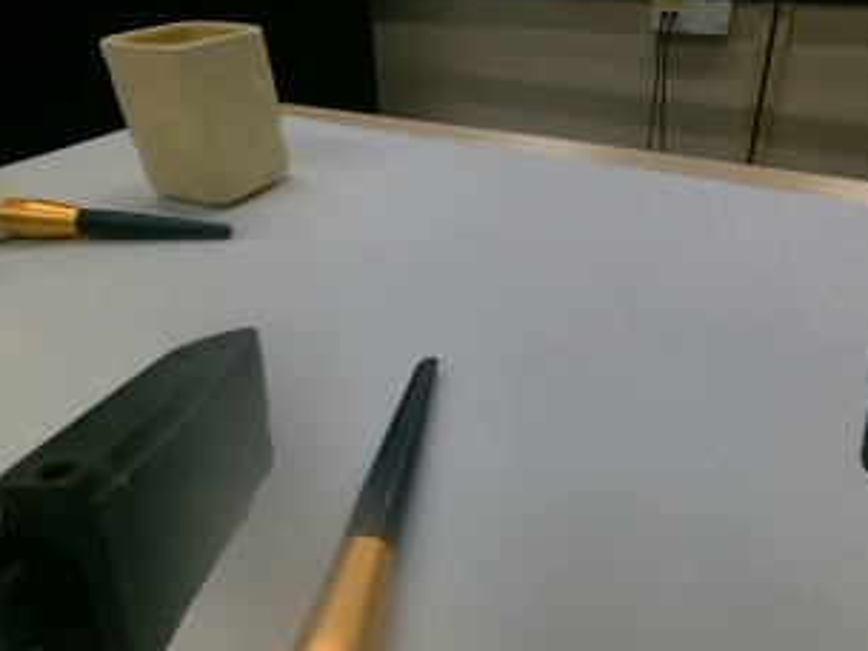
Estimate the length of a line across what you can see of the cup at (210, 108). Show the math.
Actual size ≈ 9.8 cm
Edge pixels: (130, 129), (274, 93)
Size in the image = sqrt((274 - 130)^2 + (129 - 93)^2) = 148 px
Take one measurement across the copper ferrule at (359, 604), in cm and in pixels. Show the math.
Actual size ≈ 1.8 cm
Edge pixels: (324, 589), (384, 616)
Size in the image = sqrt((384 - 324)^2 + (616 - 589)^2) = 66 px
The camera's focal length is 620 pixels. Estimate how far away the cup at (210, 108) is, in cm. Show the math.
Depth = focal length * actual size / size in the image = 620 * 9.8 / 148 = 41.1 cm
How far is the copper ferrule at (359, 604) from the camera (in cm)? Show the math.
Depth = focal length * actual size / size in the image = 620 * 1.8 / 66 = 16.9 cm
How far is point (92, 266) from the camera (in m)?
0.367
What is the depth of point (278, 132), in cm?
45.4
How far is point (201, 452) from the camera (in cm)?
7.2
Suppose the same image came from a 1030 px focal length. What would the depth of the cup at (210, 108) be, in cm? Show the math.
Depth = focal length * actual size / size in the image = 1030 * 9.8 / 148 = 68.2 cm
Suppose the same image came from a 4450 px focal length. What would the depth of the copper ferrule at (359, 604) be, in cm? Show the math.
Depth = focal length * actual size / size in the image = 4450 * 1.8 / 66 = 121.4 cm
